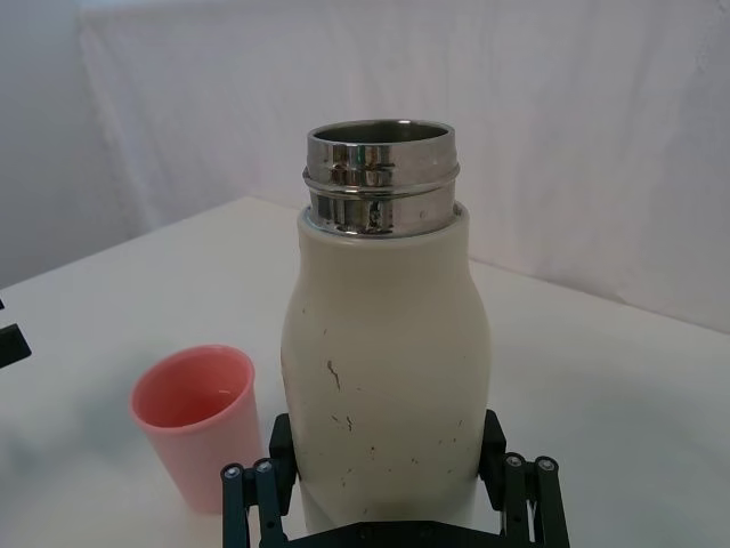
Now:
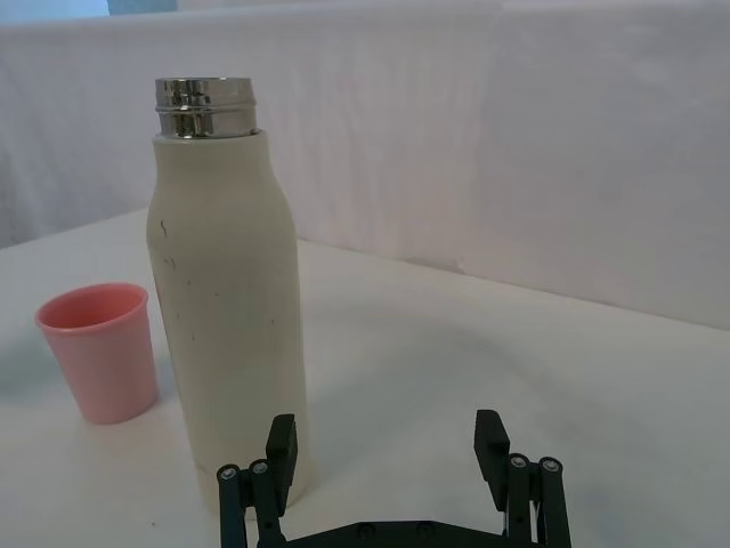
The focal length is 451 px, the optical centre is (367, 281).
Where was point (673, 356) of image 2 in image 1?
out of view
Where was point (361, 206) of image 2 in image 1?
[493, 211]
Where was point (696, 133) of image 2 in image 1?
out of view
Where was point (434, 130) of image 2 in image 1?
[607, 123]
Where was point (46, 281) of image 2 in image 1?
[151, 291]
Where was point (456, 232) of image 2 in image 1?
[622, 253]
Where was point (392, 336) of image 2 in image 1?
[545, 402]
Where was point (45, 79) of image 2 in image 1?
[148, 62]
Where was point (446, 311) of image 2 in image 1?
[611, 364]
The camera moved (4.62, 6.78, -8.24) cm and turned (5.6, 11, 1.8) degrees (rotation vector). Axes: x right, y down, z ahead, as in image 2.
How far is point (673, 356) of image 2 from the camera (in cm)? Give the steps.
In image 1: out of view, so can't triangulate
Depth by eye ≈ 38.9 cm
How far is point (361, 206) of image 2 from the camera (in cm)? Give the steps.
In image 1: (493, 211)
Lens distortion: small
With the camera's turn undone = (493, 211) rotated by (-5.6, -11, -1.8) degrees = (401, 255)
Shift in y = 255 - 206 = 49 px
Pixels from centre = 255 - 281 = -26 px
Depth = (focal length * move down - pixels from centre * move ahead) / shift = (451 * 6.78 - (-26) * (-8.24)) / 49 = (3057.78 - 214.24) / 49 = 2843.54 / 49 = 58.0 cm
